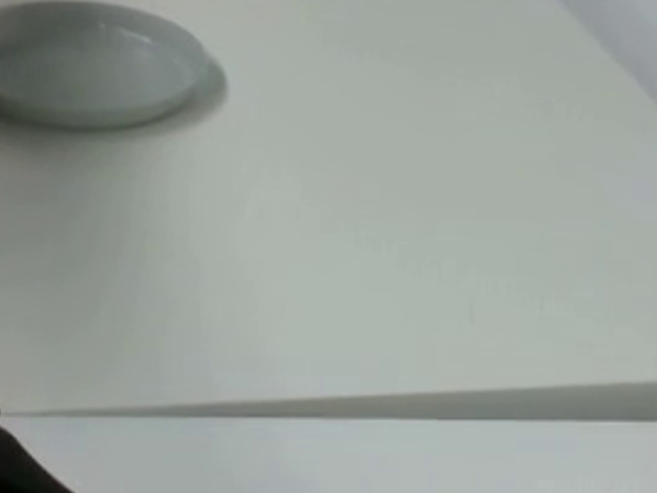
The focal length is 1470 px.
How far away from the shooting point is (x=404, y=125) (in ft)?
3.87

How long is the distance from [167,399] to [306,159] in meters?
0.33

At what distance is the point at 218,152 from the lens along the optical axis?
1.11 metres

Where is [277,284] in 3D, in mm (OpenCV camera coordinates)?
(-33, 24, 947)

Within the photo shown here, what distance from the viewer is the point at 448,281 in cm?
97.1

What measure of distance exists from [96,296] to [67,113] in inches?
9.82

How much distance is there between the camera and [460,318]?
3.061 ft

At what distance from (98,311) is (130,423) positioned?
0.390ft

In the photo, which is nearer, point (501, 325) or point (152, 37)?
point (501, 325)

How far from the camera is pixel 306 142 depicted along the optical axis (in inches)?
44.74

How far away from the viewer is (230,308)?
0.92 m

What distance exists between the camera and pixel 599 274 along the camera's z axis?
100.0 centimetres

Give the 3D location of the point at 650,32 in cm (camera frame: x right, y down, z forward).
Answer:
(28.2, -18.7, 131.1)

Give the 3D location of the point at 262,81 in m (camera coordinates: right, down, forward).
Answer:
(-0.055, -0.137, 1.227)

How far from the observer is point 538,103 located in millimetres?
1235

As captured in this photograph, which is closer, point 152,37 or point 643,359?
point 643,359

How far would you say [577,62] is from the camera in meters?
1.32

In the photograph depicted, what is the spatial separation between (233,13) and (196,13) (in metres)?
0.03

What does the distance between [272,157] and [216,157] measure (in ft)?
0.14

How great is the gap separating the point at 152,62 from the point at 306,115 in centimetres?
16.1
